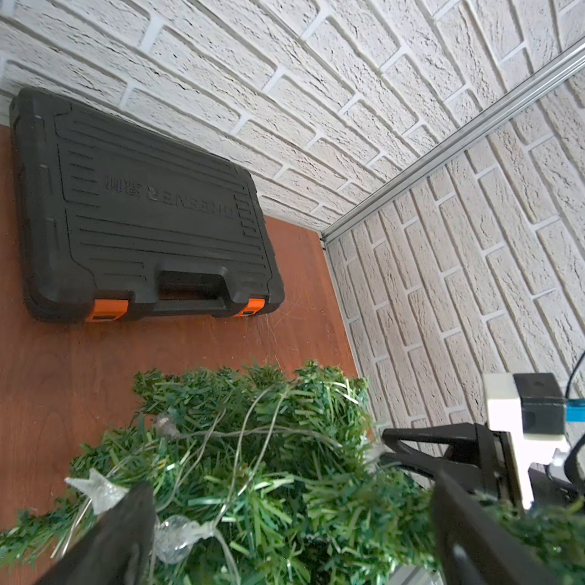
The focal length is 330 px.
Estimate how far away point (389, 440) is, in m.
0.324
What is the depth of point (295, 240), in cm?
80.4
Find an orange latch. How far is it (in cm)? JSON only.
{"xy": [109, 309], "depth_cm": 38.3}
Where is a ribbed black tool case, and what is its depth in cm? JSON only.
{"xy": [142, 218], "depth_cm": 43.7}
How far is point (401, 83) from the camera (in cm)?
56.5
